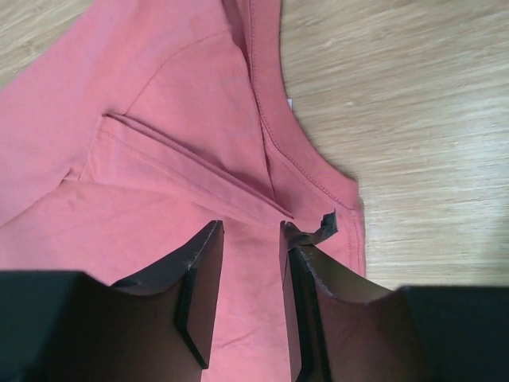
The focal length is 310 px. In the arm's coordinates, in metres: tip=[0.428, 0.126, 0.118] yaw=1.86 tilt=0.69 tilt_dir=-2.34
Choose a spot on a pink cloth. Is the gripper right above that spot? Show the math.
Pink cloth: at (151, 127)
Where the gripper would land: (300, 180)
Gap right in the picture ≈ -0.135 m
Gap up in the picture ≈ 0.035 m
Picture right, in the arm's axes = (cos(yaw), sin(yaw)) = (cos(1.86), sin(1.86)) = (-0.285, 0.958)
Picture up, in the arm's axes = (-sin(yaw), cos(yaw)) = (-0.958, -0.285)
Move = gap right × picture right + gap up × picture up = -0.135 × (-0.285, 0.958) + 0.035 × (-0.958, -0.285) = (0.005, -0.139) m
New position = tip + move = (0.428, 0.126) + (0.005, -0.139) = (0.433, -0.013) m
Distance to move = √(0.005² + (-0.139)²) = 0.139 m
Lined up (within 0.02 m)? 0.139 ≥ 0.02, so no
